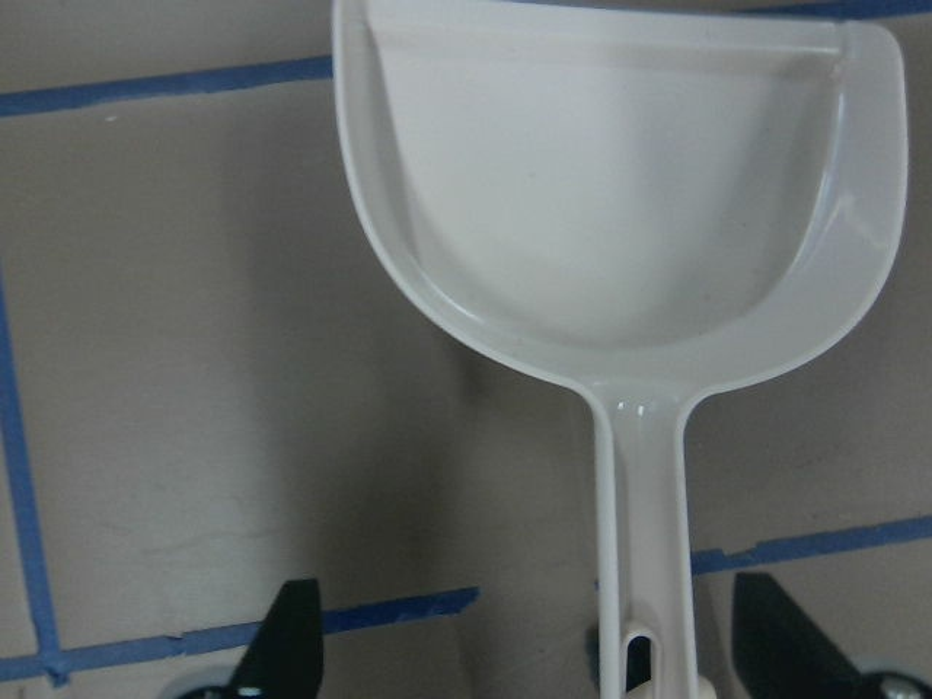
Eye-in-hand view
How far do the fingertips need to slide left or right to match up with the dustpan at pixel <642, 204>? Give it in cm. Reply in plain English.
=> Just about 6.4 centimeters right.
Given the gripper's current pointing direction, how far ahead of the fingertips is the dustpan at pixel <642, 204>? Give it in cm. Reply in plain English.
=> Something like 15.5 centimeters.
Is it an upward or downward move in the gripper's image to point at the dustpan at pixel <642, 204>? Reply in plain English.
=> Direction: up.
